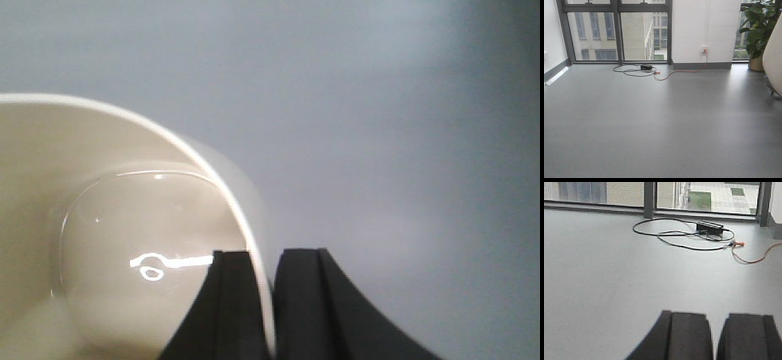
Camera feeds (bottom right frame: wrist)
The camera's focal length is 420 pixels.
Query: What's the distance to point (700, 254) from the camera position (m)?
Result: 2.51 m
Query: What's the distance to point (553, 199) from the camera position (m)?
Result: 3.20 m
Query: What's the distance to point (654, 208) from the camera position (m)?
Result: 3.12 m
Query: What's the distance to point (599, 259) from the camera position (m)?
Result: 2.40 m
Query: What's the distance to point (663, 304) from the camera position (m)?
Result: 1.97 m
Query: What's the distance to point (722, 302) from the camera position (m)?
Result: 1.99 m
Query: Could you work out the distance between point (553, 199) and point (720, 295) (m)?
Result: 1.71 m
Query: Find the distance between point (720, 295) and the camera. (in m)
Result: 2.04 m
